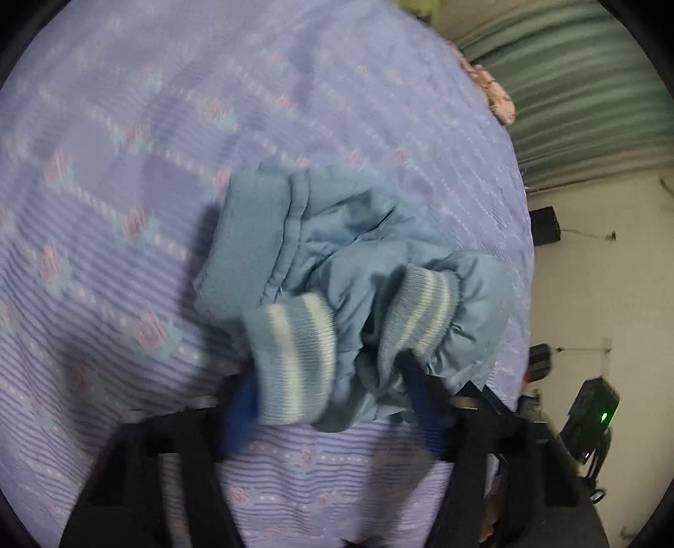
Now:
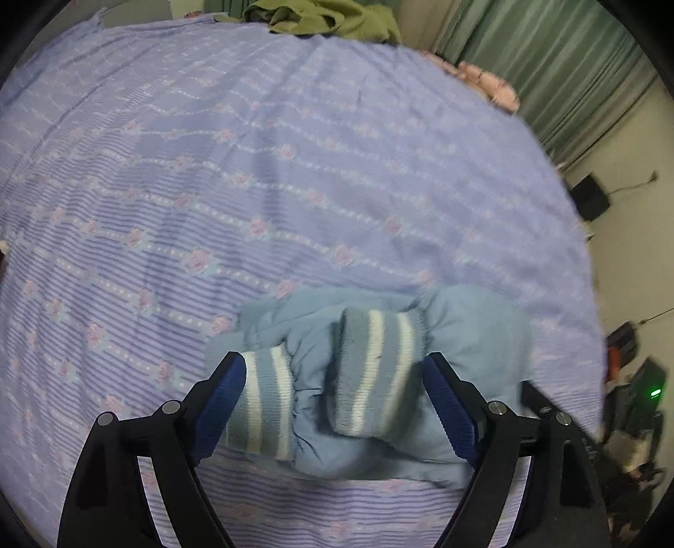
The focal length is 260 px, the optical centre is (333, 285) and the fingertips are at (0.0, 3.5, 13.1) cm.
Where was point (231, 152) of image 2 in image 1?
[274, 36]
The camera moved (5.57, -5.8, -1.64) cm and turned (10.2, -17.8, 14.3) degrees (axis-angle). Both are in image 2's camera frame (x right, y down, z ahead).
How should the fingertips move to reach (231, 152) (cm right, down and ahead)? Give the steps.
In image 1: (274, 36)
Lens distortion: too large to triangulate
Estimated depth: about 24.6 cm
Right of the camera: about -11.5 cm
Down from the camera: about -14.9 cm
From the fingertips = (right, down, depth) - fingertips = (-11.5, -14.9, 24.6) - (0.0, 3.5, 13.1) = (-11.5, -18.4, 11.5) cm
Between the fingers? no
